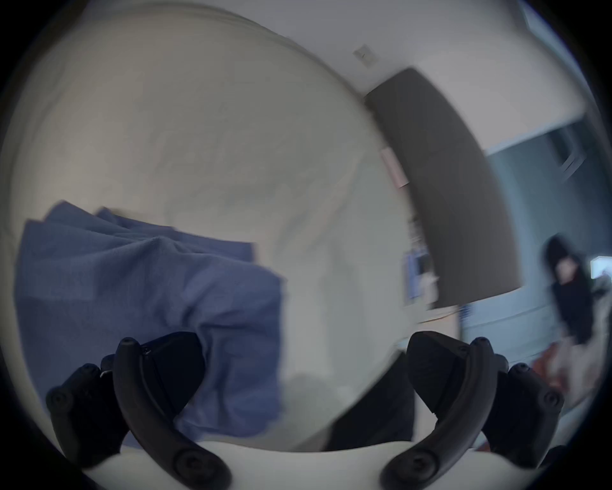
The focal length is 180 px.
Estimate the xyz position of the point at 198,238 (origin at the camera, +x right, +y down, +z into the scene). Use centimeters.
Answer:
(-9.7, -0.6, 14.5)

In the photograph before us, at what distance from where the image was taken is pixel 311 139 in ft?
1.067

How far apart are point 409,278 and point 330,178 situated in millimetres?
443

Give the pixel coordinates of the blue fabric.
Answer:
[141,299]

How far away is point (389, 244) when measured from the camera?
1.633 feet

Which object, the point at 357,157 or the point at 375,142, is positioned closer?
the point at 357,157

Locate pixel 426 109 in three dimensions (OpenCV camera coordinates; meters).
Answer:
(0.706, -0.800, 0.707)

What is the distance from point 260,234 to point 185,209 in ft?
0.279

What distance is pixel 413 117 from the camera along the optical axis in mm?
773

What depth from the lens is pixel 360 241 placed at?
365 millimetres

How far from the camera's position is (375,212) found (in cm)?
46.4

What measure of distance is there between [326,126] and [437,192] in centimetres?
68.2

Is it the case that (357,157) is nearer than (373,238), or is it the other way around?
(373,238)

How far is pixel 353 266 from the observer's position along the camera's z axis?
0.318 meters

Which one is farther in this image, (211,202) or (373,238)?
(373,238)

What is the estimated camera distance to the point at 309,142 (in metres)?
0.315

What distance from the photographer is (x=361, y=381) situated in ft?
0.844

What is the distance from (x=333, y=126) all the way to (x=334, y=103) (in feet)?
0.649
